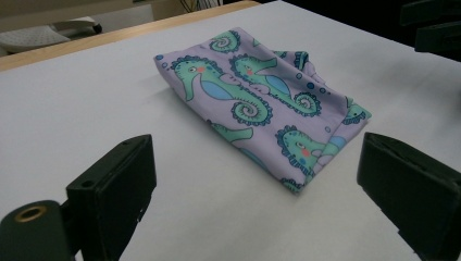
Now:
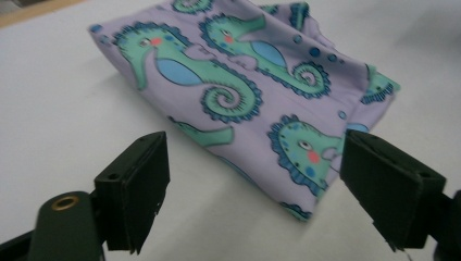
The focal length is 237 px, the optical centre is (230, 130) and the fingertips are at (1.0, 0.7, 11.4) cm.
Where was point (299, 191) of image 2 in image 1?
[295, 171]
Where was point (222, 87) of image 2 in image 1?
[246, 103]
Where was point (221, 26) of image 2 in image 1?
[245, 63]
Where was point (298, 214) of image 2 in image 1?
[293, 186]
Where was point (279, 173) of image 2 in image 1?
[282, 159]
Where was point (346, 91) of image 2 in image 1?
[331, 114]
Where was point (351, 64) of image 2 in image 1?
[335, 96]
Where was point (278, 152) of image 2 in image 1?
[282, 147]
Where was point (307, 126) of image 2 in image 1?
[302, 134]
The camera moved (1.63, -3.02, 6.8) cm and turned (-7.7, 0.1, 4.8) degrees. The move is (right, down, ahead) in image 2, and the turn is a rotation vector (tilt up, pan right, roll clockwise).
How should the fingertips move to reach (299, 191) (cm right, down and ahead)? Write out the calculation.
In image 1: (295, 171)
Lens distortion: small
Without the rotation = (295, 171) rotated by (7.7, -0.1, -4.8) degrees = (296, 133)
Shift in y = 133 − 191 = -58 px
Pixels from centre = 133 − 130 = 3 px
Depth = (focal length × move down − pixels from centre × move ahead) / shift = (237 × (-3.02) − 3 × 6.8) / (-58) = (-715.74 − 20.4) / (-58) = -736.14 / (-58) = 12.7 cm
Right of the camera = (x − centre x) × depth / focal length = (299 − 230) × 12.7 / 237 = 3.7 cm
Down from the camera = (y − centre y) × depth / focal length = (191 − 130) × 12.7 / 237 = 3.3 cm
From the fingertips = (right, down, depth) − fingertips = (3.7, 3.3, 12.7) − (1.0, 0.7, 11.4) = (2.7, 2.6, 1.3) cm
Between the fingers? no
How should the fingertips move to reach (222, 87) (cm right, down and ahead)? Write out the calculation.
In image 1: (246, 103)
Lens distortion: small
Without the rotation = (246, 103) rotated by (7.7, -0.1, -4.8) degrees = (242, 69)
Shift in x = 242 − 222 = 20 px
Pixels from centre = 242 − 230 = 12 px
Depth = (focal length × move right − pixels from centre × move ahead) / shift = (237 × 1.63 − 12 × 6.8) / 20 = (386.31 − 81.6) / 20 = 304.71 / 20 = 15.2 cm
Right of the camera = (x − centre x) × depth / focal length = (222 − 230) × 15.2 / 237 = -0.5 cm
Down from the camera = (y − centre y) × depth / focal length = (87 − 130) × 15.2 / 237 = -2.8 cm
From the fingertips = (right, down, depth) − fingertips = (-0.5, -2.8, 15.2) − (1.0, 0.7, 11.4) = (-1.5, -3.5, 3.8) cm
Between the fingers? no
